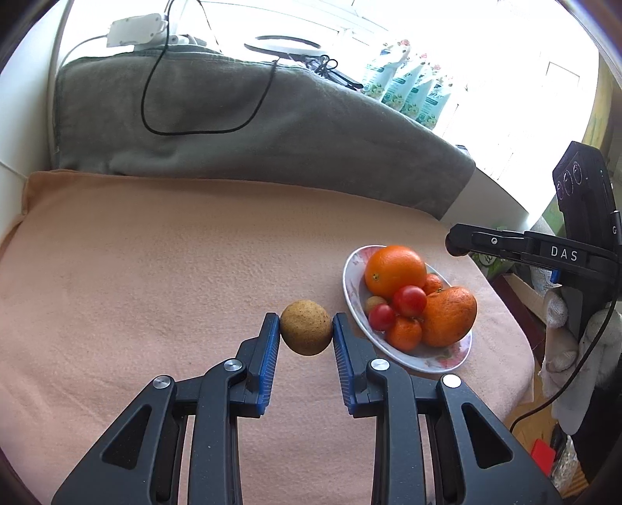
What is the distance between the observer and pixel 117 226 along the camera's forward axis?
0.215m

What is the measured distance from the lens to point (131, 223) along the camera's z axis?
0.225 meters

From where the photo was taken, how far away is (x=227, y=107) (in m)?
0.253

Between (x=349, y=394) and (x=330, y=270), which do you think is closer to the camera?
(x=349, y=394)

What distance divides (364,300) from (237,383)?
0.192m

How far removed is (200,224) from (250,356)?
22.1cm

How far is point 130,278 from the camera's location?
0.182 meters

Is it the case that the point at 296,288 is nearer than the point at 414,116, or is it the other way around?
the point at 296,288

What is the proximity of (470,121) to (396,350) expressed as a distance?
173.3 cm

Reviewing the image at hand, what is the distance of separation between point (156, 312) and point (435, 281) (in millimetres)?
298

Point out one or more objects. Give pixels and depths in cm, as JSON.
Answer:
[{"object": "speckled tan-brown fruit", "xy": [306, 327], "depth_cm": 11.1}, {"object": "peach blanket", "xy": [155, 272], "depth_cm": 19.9}, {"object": "plate", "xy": [352, 267], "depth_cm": 25.6}, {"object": "small pale yellowish fruit", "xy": [376, 302], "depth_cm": 23.0}]

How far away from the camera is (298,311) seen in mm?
116

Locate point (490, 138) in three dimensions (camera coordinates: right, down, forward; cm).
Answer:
(143.4, -94.0, 127.3)

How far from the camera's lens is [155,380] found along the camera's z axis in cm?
6.5

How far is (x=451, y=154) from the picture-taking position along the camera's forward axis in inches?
16.06

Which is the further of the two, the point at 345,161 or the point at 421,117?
the point at 421,117

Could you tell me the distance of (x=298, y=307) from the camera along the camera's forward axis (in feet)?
0.389

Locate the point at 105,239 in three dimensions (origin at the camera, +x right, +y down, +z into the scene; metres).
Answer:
(-0.224, -0.021, 0.196)
